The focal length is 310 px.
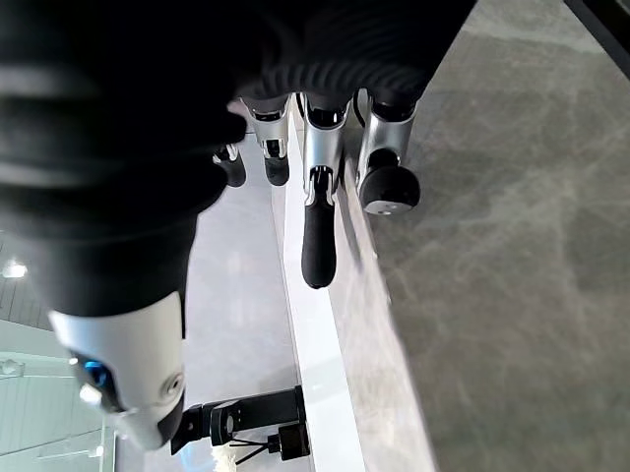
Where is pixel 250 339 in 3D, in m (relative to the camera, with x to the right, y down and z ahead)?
(-0.085, 0.155, 0.546)

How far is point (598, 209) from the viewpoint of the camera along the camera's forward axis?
120 mm

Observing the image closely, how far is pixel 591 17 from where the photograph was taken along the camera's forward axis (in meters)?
0.18

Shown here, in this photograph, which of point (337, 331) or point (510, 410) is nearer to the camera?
point (510, 410)

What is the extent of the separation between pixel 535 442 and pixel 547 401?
12 mm

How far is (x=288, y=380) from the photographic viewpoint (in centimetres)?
53.2

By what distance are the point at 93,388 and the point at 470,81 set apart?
178mm

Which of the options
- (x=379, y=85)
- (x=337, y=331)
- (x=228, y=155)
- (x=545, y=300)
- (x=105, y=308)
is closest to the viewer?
(x=105, y=308)

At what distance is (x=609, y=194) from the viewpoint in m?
0.12

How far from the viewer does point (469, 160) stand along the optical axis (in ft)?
0.40

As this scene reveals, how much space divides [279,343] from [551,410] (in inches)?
19.15

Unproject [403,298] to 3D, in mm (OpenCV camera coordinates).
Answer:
(33, 15, 99)

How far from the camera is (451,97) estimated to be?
13.5 cm

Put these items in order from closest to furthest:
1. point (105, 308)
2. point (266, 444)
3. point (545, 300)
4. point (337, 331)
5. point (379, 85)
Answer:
point (105, 308), point (379, 85), point (545, 300), point (337, 331), point (266, 444)

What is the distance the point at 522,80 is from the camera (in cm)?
14.7

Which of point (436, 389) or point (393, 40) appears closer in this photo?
point (393, 40)

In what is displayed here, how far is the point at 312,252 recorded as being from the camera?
0.12 metres

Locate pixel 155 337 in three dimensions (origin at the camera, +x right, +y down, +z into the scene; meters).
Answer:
(-0.030, 0.018, 0.065)

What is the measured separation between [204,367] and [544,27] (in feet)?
1.85

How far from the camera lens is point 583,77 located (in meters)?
0.15

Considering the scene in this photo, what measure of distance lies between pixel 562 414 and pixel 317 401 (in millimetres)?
363

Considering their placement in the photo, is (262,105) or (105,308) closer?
(105,308)

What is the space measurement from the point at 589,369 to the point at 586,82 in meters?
0.14
